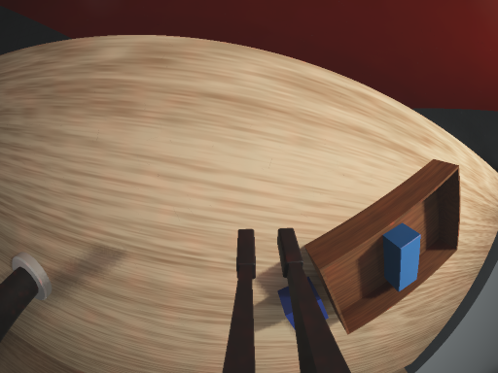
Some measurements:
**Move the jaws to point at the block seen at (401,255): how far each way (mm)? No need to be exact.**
right 181 mm and down 93 mm

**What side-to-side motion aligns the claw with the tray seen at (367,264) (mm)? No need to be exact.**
right 158 mm

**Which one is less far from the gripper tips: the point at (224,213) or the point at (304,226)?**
the point at (224,213)

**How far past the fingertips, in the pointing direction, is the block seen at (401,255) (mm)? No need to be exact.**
approx. 59 mm

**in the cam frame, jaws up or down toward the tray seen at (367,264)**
down

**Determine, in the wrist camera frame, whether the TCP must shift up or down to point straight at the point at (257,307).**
down

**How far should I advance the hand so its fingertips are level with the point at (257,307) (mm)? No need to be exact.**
approx. 72 mm

